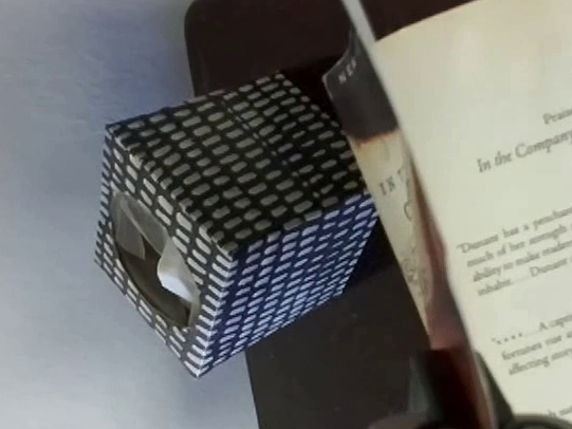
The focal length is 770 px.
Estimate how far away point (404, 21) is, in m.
0.417
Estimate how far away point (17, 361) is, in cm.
80.7
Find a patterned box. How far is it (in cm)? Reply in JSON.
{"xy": [239, 215], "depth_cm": 40.7}
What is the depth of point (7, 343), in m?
0.794
